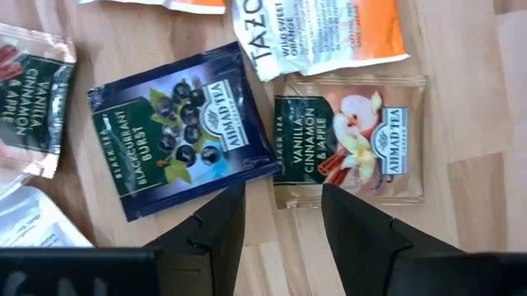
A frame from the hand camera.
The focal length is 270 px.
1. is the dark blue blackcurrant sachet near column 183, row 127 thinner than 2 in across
no
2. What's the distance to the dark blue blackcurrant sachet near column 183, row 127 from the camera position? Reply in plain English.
The dark blue blackcurrant sachet near column 183, row 127 appears at a camera distance of 12.6 cm.
